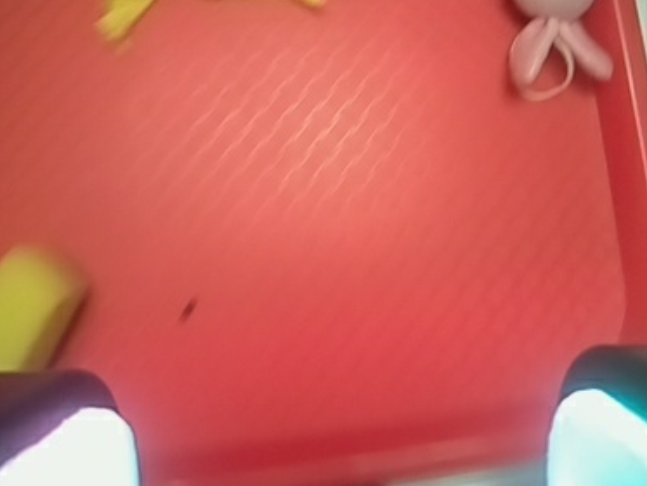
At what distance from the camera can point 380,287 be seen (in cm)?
23.0

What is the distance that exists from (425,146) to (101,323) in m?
0.146

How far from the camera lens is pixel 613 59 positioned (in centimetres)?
22.8

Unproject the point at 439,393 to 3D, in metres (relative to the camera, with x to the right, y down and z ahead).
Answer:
(0.046, 0.060, 0.232)

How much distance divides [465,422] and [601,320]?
0.234 ft

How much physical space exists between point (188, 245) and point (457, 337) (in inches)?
4.44

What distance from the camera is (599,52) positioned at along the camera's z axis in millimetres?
219

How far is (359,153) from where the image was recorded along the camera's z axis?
0.230 metres

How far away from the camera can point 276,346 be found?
22.7cm

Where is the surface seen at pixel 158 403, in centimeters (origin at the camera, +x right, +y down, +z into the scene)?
(-6.3, 6.2, 22.3)

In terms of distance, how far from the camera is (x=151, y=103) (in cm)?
22.3

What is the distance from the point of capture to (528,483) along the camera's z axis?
23.8cm

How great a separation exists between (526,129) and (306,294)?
114 millimetres

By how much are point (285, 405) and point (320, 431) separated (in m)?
0.017

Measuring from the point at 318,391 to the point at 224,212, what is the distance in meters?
0.079

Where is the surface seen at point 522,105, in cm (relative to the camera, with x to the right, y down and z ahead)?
(8.4, -5.8, 23.6)

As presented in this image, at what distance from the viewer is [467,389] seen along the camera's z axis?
0.233 m

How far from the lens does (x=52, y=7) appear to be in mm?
220
